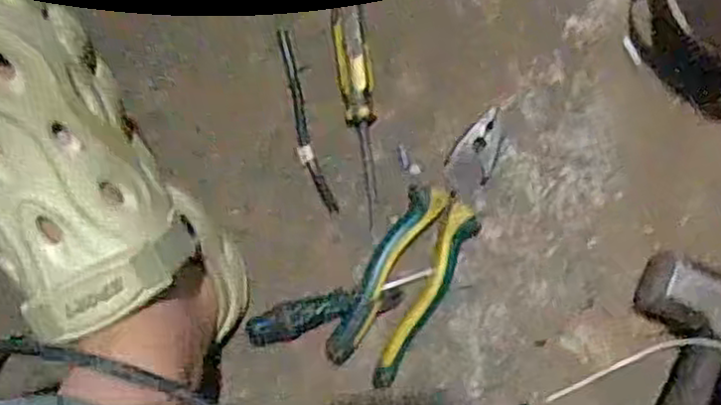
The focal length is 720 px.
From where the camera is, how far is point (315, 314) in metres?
0.470

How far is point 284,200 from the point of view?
487 millimetres

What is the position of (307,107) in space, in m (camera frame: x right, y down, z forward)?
(-0.036, -0.065, 0.489)

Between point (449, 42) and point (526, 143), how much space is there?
0.087 meters

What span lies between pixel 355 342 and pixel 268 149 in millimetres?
143

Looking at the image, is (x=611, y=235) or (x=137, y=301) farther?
(x=611, y=235)

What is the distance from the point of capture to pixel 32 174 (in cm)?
33.3

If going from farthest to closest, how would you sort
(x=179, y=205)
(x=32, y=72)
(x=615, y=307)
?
(x=615, y=307) > (x=179, y=205) > (x=32, y=72)

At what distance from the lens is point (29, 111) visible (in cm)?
32.4

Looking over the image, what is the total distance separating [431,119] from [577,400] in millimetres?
213

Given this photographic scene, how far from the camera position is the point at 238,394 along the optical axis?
48.5cm

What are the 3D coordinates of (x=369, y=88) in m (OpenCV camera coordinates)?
(0.006, -0.076, 0.481)

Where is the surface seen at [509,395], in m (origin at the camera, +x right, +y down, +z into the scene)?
(0.101, 0.130, 0.483)

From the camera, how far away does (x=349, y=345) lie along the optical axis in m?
0.474

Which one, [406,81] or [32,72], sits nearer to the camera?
[32,72]

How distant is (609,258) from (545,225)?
0.156 feet

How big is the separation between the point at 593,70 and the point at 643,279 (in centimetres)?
14.5

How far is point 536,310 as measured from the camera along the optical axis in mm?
483

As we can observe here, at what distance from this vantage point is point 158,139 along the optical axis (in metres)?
0.485

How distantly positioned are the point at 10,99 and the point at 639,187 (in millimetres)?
386

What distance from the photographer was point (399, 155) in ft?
1.608

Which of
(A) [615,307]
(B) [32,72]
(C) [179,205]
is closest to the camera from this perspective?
(B) [32,72]
